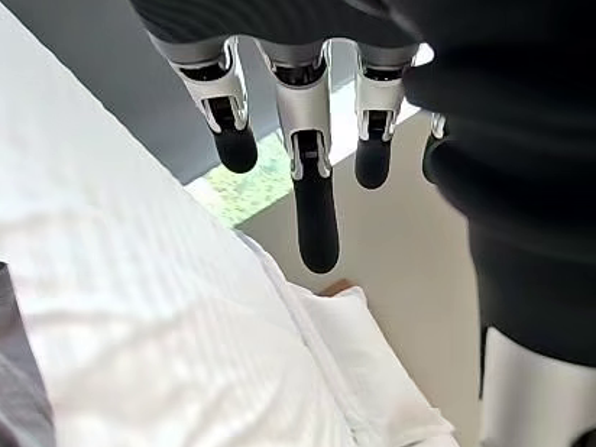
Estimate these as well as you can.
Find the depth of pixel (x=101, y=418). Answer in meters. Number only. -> 0.335
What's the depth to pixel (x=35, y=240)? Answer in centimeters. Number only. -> 40.6
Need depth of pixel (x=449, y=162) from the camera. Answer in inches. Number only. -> 2.7
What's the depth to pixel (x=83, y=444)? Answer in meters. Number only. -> 0.313
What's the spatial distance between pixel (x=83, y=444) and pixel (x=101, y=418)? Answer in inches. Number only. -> 0.9
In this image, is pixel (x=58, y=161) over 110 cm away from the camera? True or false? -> false
